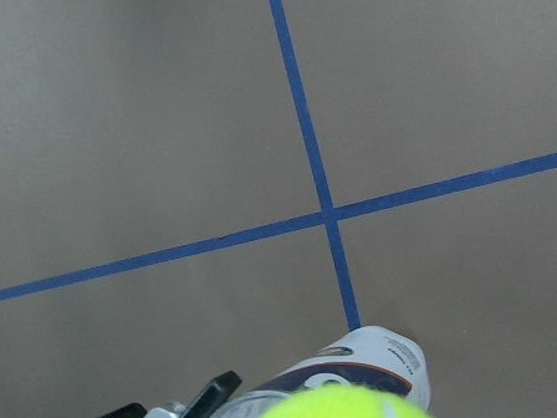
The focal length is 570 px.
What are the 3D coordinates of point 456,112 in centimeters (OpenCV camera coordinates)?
(12.8, -6.9, 40.7)

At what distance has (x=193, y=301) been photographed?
0.49 m

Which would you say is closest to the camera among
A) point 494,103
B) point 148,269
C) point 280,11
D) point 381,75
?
point 494,103

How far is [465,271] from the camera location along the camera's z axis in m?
0.41

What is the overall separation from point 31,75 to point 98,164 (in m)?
0.12

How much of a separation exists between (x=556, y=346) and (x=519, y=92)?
17.5 cm

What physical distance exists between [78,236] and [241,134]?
184 millimetres

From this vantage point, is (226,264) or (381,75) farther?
(226,264)

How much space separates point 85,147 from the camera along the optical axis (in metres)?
0.52

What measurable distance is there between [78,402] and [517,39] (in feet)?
1.56

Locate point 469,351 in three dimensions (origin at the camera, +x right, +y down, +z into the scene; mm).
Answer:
(136, 101, 405)

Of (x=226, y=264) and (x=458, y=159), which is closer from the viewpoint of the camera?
(x=458, y=159)

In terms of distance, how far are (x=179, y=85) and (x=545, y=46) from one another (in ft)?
0.94

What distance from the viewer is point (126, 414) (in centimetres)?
25.0

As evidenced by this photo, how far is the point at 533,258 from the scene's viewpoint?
1.275 ft

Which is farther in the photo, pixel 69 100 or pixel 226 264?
pixel 69 100

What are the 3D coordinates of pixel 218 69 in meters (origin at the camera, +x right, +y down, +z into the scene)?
(-0.050, -0.116, 0.475)

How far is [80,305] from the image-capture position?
1.733 feet

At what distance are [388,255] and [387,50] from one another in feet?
0.50

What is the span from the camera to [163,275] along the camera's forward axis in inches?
19.53

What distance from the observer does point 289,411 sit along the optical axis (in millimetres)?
134

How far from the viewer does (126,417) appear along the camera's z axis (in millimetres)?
248

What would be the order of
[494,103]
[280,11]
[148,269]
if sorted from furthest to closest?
1. [148,269]
2. [280,11]
3. [494,103]
